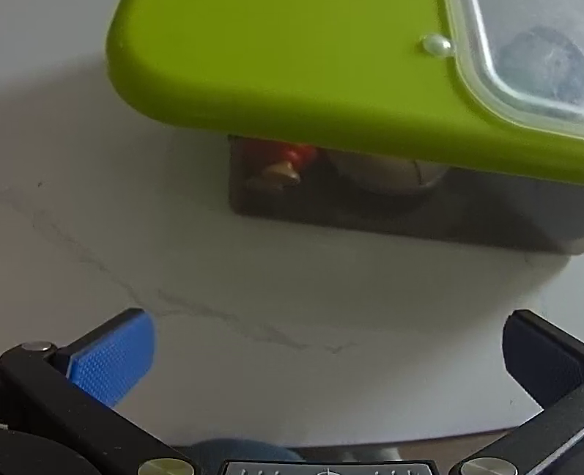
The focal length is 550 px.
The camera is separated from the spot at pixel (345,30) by 23.8cm.
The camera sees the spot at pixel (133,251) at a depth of 33.9cm.
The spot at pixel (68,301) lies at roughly 31.9cm from the camera.
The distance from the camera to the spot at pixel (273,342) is 33.1cm.
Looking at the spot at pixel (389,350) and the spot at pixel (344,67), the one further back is the spot at pixel (389,350).
